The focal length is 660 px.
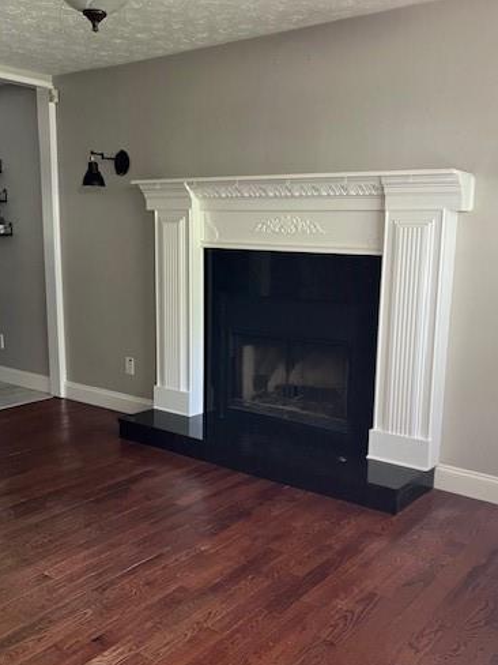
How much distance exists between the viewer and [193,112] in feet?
13.7

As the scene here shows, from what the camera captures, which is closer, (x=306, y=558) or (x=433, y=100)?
(x=306, y=558)

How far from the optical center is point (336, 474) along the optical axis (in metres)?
3.31

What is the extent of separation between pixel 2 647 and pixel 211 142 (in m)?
3.02

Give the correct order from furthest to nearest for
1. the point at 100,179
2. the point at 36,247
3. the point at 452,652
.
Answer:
the point at 36,247, the point at 100,179, the point at 452,652

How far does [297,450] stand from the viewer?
371 centimetres

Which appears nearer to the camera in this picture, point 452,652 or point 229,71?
point 452,652

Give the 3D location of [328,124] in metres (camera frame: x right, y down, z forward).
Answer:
(0.43, -1.11, 3.62)

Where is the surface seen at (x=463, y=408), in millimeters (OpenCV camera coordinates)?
(1085, 383, 3332)

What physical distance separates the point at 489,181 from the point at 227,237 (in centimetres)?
154

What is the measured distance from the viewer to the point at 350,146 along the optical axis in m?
3.55

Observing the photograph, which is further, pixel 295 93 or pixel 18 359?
pixel 18 359

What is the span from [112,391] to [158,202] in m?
1.51

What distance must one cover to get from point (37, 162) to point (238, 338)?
2.30m

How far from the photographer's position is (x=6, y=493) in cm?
336

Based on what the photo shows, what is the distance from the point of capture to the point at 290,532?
2921mm

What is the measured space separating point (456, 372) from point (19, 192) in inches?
149

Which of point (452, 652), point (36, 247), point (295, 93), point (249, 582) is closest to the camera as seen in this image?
point (452, 652)

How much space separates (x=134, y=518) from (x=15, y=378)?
120 inches

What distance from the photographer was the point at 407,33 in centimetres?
331

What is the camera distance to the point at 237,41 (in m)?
3.91

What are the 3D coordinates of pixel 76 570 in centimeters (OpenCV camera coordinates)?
(-68, 94, 259)

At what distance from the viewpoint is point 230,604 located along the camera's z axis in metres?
2.35
